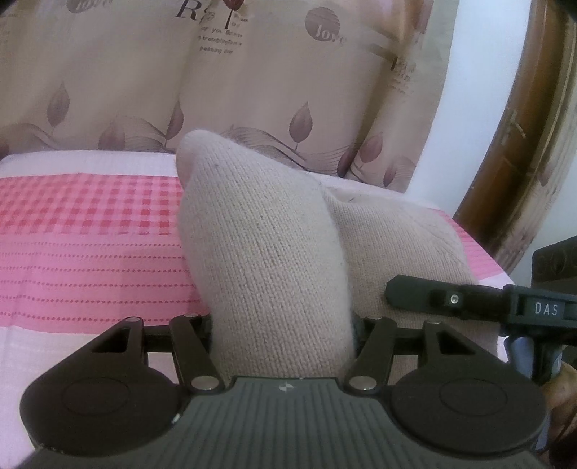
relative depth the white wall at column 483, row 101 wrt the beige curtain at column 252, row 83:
8.6 inches
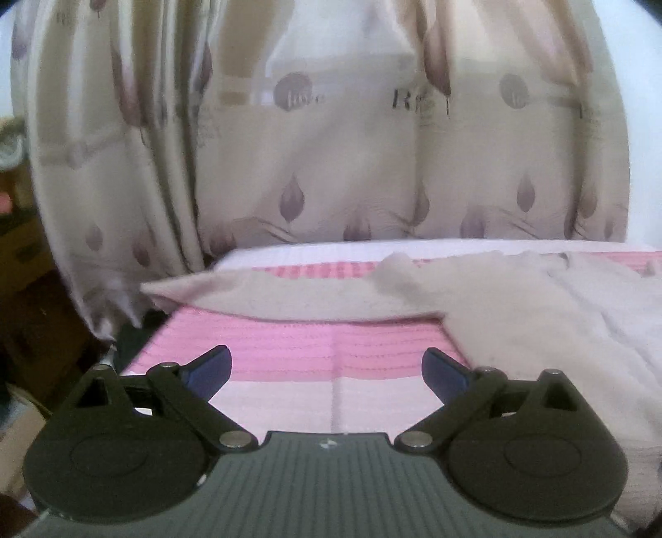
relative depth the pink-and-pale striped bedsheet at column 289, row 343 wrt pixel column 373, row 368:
1.9 inches
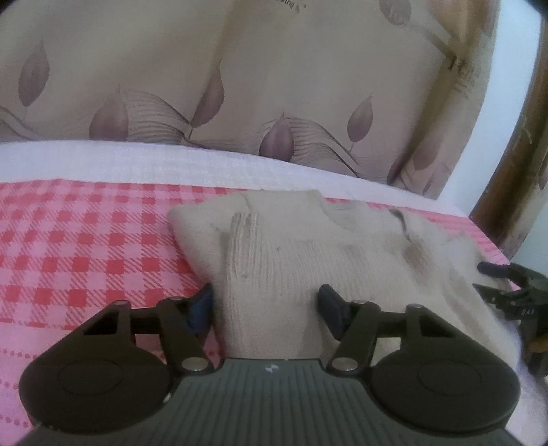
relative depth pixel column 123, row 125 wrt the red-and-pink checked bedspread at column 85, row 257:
5.3 inches
